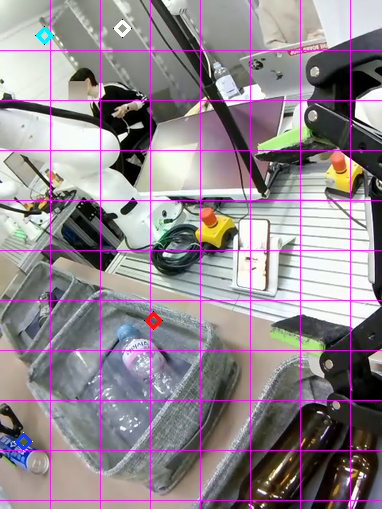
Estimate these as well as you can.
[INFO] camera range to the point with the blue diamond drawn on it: 44 cm
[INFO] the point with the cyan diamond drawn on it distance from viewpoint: 226 cm
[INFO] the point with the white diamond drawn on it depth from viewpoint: 217 cm
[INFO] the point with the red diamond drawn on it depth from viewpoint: 46 cm
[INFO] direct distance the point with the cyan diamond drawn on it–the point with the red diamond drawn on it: 356 cm
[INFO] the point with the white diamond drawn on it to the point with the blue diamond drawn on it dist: 317 cm
